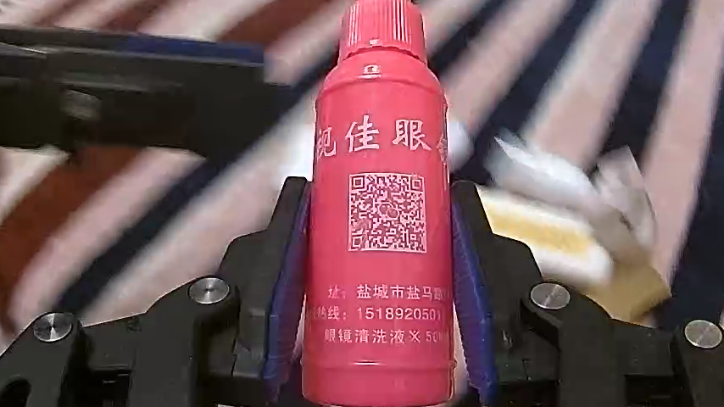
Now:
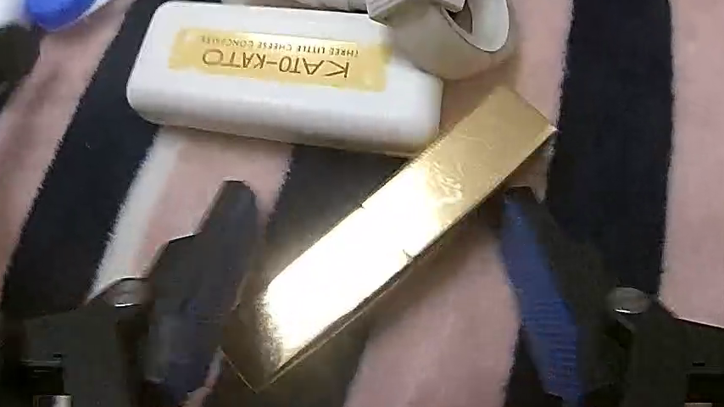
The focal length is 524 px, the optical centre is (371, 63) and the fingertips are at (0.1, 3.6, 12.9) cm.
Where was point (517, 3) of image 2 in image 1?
[658, 223]
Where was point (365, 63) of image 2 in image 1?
[578, 241]
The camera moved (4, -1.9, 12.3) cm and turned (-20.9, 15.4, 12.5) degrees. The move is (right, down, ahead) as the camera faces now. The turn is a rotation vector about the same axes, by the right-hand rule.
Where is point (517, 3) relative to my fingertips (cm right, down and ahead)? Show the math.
Same point in image 1: (658, 223)
Lens distortion: too large to triangulate
Depth ~ 14.5 cm
Right of the camera ~ 4.2 cm
Down from the camera ~ -1.7 cm
Offset = (right, down, depth) - fingertips = (4.2, -1.7, 14.5) - (0.1, 3.6, 12.9) = (4.1, -5.3, 1.6) cm
Between the fingers? no
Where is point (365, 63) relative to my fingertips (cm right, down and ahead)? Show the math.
Same point in image 1: (578, 241)
Lens distortion: too large to triangulate
Depth ~ 12.7 cm
Right of the camera = (x - centre x) * depth / focal length = (365 - 371) * 12.7 / 524 = -0.1 cm
Down from the camera = (y - centre y) * depth / focal length = (63 - 63) * 12.7 / 524 = 0.0 cm
Offset = (right, down, depth) - fingertips = (-0.1, 0.0, 12.7) - (0.1, 3.6, 12.9) = (-0.2, -3.6, -0.2) cm
Between the fingers? no
